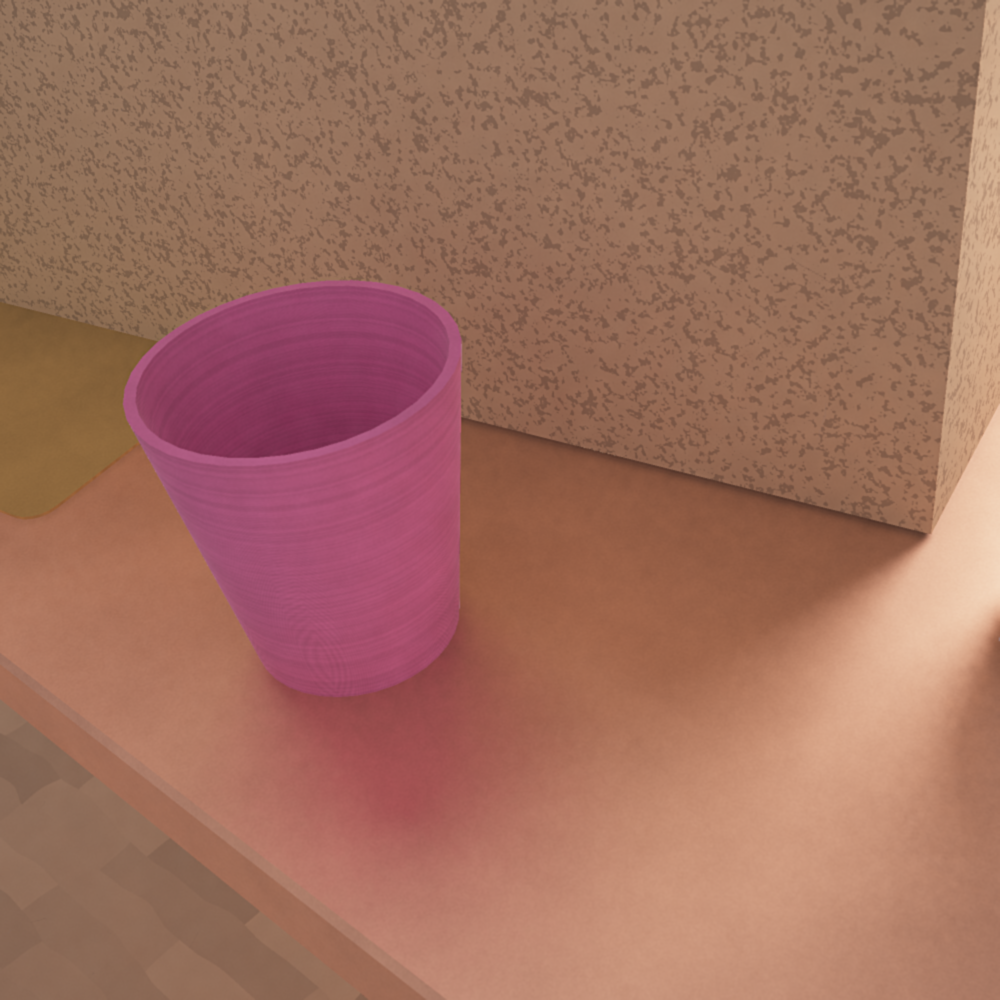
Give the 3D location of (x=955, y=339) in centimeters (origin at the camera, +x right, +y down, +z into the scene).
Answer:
(11.9, -4.2, 34.5)

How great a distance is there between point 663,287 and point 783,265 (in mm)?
38

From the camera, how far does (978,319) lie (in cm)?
36.4

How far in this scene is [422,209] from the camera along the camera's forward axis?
41.0cm

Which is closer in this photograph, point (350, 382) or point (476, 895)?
point (476, 895)

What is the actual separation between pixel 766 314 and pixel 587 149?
6.7cm

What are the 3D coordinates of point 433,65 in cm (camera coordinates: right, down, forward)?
(-1.9, -12.3, 37.6)

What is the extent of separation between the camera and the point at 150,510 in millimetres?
437

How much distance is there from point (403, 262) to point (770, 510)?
14.1 cm

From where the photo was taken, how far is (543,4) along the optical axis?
0.346 m

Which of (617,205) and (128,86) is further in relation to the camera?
(128,86)

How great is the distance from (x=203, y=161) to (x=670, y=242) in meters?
0.174

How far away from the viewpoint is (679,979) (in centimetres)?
28.1

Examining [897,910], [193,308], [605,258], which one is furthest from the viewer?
[193,308]

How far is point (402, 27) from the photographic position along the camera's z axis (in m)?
0.374

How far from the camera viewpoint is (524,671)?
1.174 feet

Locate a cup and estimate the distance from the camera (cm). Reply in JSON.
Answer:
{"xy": [333, 517], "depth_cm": 31.0}

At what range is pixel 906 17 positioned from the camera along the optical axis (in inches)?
11.80
